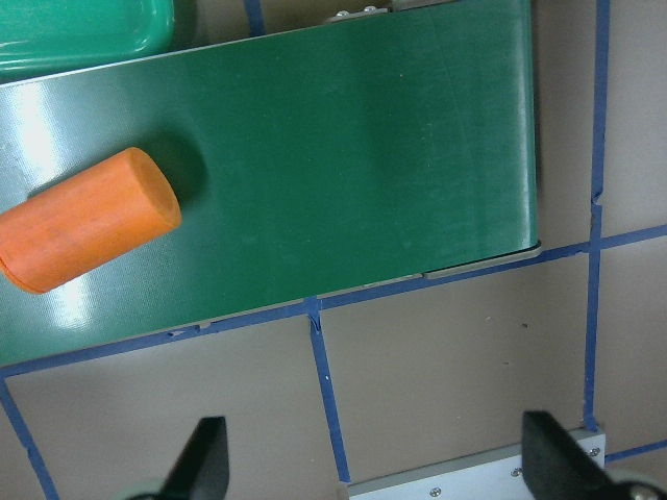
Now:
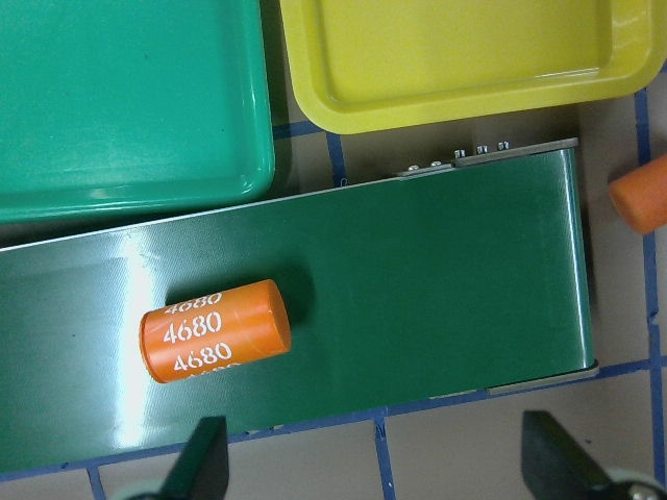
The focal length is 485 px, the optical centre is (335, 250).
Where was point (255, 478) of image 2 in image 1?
[184, 380]
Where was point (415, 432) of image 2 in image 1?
[352, 325]
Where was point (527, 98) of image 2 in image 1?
out of view
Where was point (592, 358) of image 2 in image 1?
[535, 238]
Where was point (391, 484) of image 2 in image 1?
[328, 378]
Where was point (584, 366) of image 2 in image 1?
[527, 246]
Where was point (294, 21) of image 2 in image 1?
out of view
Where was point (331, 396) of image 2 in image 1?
[256, 288]
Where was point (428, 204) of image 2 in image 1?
[360, 59]
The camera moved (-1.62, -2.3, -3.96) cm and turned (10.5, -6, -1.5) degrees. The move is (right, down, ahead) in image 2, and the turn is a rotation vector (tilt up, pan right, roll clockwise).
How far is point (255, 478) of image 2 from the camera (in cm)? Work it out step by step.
Match in image 1: (184, 380)
Lens distortion: small
With the camera's turn undone = (184, 380) rotated by (-10.5, 6, 1.5) degrees = (225, 473)
Shift in x = 225 - 255 = -30 px
Pixels from centre = 225 - 335 = -110 px
Depth = (focal length * move right - pixels from centre * move ahead) / shift = (485 * (-1.62) - (-110) * (-3.96)) / (-30) = (-785.7 - 435.6) / (-30) = -1221.3 / (-30) = 40.7 cm
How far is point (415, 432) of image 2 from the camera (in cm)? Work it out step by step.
Match in image 1: (352, 325)
Lens distortion: small
With the camera's turn undone = (352, 325) rotated by (-10.5, 6, 1.5) degrees = (402, 422)
Shift in x = 402 - 415 = -13 px
Pixels from centre = 402 - 335 = 67 px
Depth = (focal length * move right - pixels from centre * move ahead) / shift = (485 * (-1.62) - 67 * (-3.96)) / (-13) = (-785.7 - (-265.32)) / (-13) = -520.38 / (-13) = 40.0 cm
